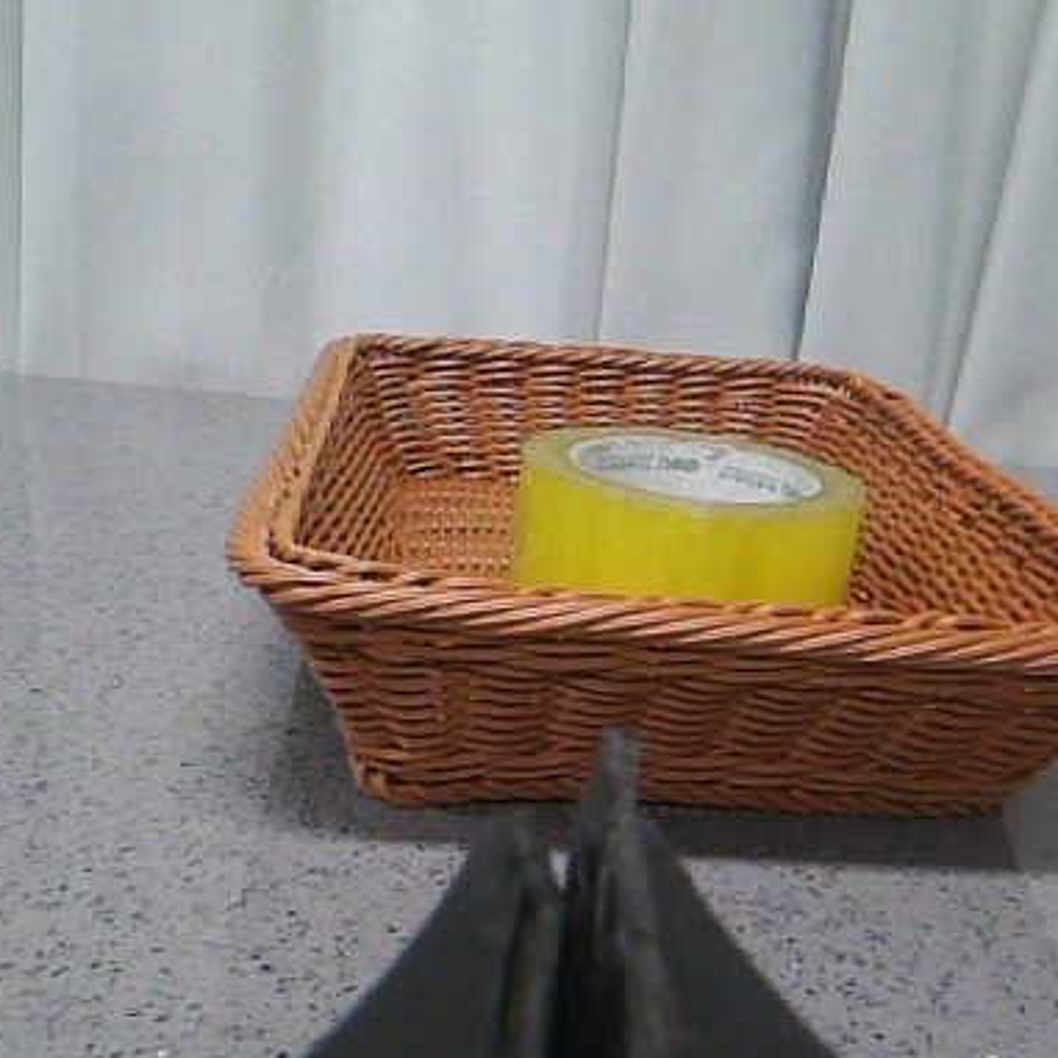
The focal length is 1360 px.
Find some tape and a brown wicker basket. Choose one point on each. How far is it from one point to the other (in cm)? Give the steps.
Tape: pixel (631, 512), depth ≈ 38.9 cm
Brown wicker basket: pixel (998, 637), depth ≈ 30.7 cm
Gap across the image ≈ 8.6 cm
Depth gap = 38.9 - 30.7 = 8.2 cm
Straight-line distance = sqrt(gap across the image^2 + depth gap^2) = sqrt(8.6^2 + 8.2^2) = 11.9 cm
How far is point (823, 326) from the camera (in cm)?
76.6
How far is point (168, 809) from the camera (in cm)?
32.8
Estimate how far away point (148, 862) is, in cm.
30.5
